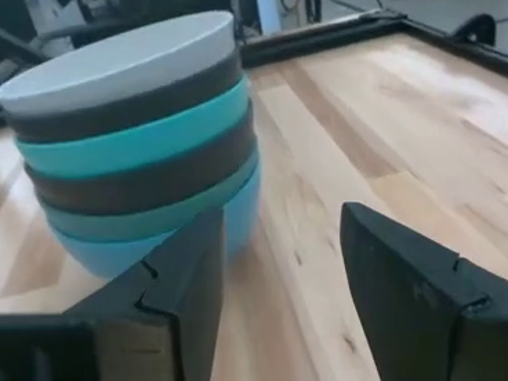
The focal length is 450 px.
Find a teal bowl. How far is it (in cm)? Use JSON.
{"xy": [98, 155], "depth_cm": 22.9}
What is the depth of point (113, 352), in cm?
3.9
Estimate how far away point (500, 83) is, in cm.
50.9
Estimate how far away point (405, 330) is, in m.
0.073
